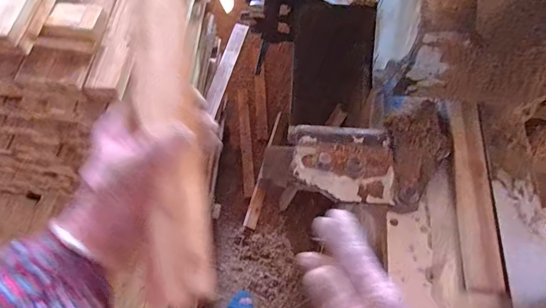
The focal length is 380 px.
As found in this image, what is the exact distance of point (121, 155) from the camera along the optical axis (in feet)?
0.980

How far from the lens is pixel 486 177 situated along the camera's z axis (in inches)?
21.73

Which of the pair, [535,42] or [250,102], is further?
[250,102]

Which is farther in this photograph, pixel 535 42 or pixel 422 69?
pixel 422 69

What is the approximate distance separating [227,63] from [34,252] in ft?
2.778

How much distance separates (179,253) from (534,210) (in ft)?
1.605

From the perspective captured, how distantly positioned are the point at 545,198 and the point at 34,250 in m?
1.073

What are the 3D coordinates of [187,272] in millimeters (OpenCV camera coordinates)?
(-70, 97, 311)

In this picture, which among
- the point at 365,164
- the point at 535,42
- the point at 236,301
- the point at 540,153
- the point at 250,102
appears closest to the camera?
the point at 535,42

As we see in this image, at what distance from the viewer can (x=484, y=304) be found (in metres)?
0.492

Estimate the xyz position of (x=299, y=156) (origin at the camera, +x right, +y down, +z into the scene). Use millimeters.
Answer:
(40, 4, 572)

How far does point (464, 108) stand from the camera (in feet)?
1.988

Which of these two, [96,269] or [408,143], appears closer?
[96,269]

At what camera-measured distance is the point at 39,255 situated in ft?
0.962

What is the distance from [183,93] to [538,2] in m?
0.351

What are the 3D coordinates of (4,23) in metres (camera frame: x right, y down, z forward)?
(-0.297, -0.144, 0.418)

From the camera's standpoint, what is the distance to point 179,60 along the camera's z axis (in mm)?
330

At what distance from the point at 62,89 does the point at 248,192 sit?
100.4 centimetres

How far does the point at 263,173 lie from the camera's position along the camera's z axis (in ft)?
4.764

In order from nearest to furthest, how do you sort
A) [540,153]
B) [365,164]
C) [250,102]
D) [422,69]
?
[422,69], [365,164], [540,153], [250,102]

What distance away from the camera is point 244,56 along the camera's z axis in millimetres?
1770

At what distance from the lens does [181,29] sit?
0.332m

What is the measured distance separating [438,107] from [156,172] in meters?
0.496
